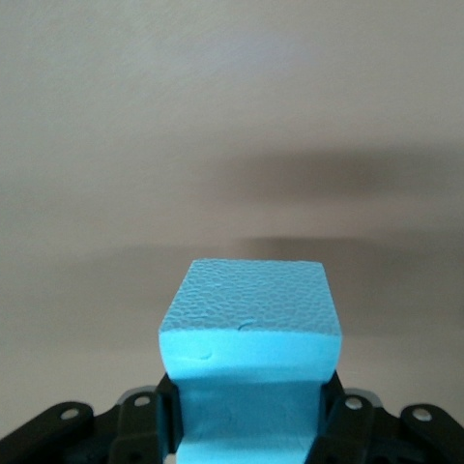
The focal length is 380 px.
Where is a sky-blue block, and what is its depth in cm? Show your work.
Pixel: (250, 333)
Edge pixels: (163, 361), (336, 361)
Span in pixels = 336 - 163 = 173 px
True span ≈ 5.7 cm
Distance = focal length * true span / span in pixels = 380 * 5.7 / 173 = 12.5 cm
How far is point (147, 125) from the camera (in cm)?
22.1
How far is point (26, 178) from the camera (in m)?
0.231
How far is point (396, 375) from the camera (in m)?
0.285
